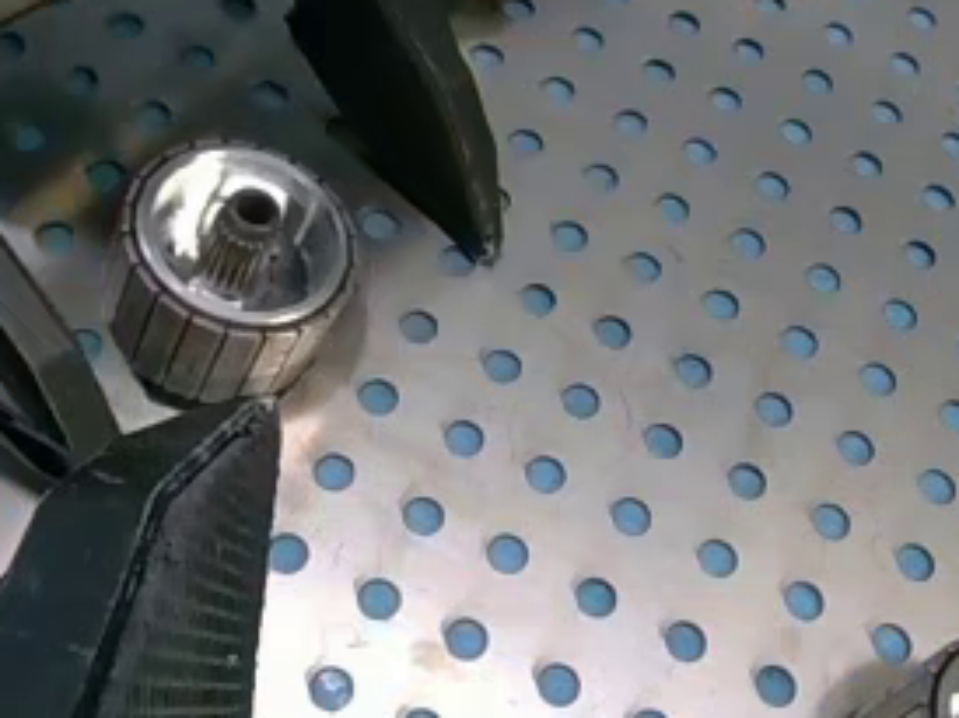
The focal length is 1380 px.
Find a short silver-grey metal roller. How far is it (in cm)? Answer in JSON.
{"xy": [239, 253], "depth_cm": 20.4}
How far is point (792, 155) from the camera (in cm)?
26.3
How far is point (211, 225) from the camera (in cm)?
20.5
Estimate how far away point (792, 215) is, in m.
0.255
